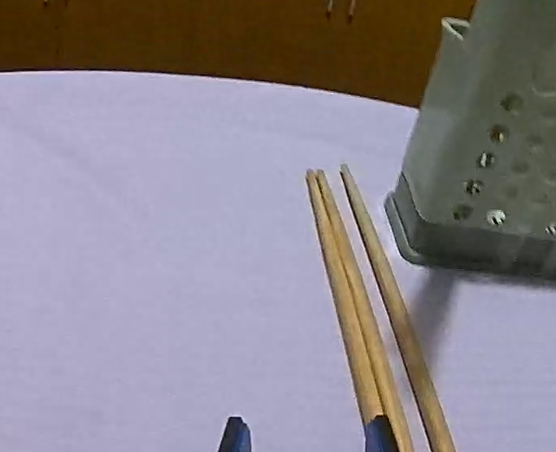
What's farther from the viewpoint: the spot at <330, 130> or the spot at <155, 412>?

the spot at <330, 130>

In terms of distance to the camera, which is greater: the spot at <57, 6> or the spot at <83, 434>?

the spot at <57, 6>

Does the camera see the spot at <96, 389> from a shorter distance than the spot at <163, 259>? (yes/no)

yes

Please report the distance between the lens and the spot at <502, 146>. A rough figure will do.

20 cm

